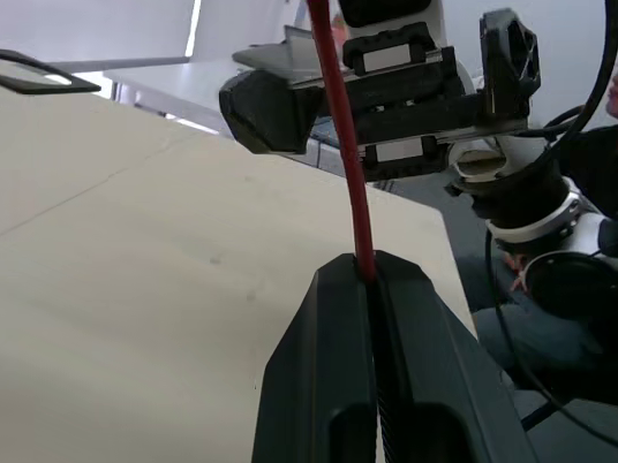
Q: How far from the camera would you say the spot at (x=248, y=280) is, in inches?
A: 16 inches
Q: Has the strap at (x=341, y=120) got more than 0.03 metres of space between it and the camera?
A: yes
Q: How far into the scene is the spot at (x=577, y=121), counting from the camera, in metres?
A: 0.22 metres
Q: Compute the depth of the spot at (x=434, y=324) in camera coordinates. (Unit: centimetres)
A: 7 centimetres
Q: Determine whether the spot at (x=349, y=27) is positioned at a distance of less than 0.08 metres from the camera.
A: no
